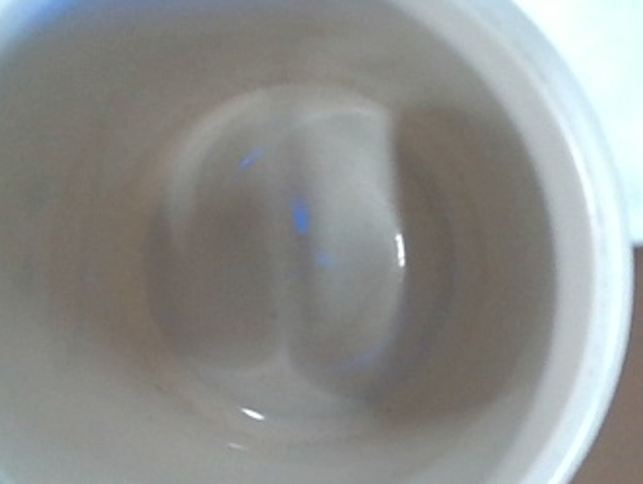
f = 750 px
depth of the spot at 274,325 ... 0.170 meters
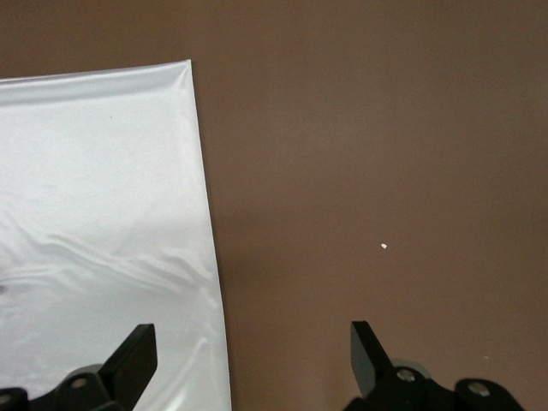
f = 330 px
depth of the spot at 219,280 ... 0.598 meters
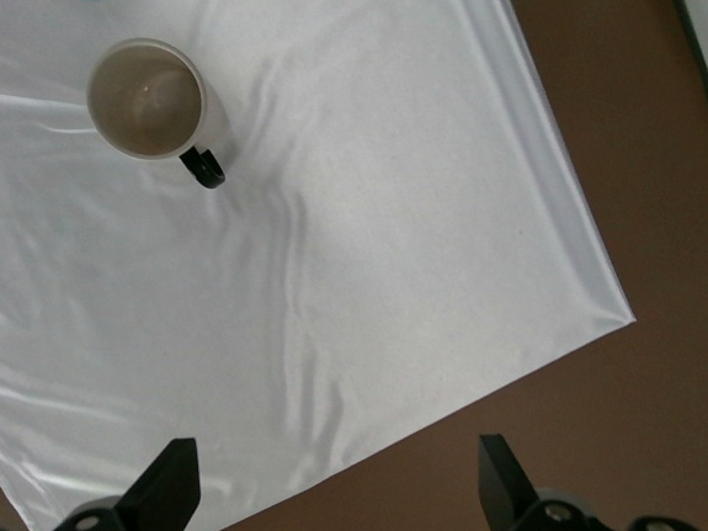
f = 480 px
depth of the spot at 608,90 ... 0.490 meters
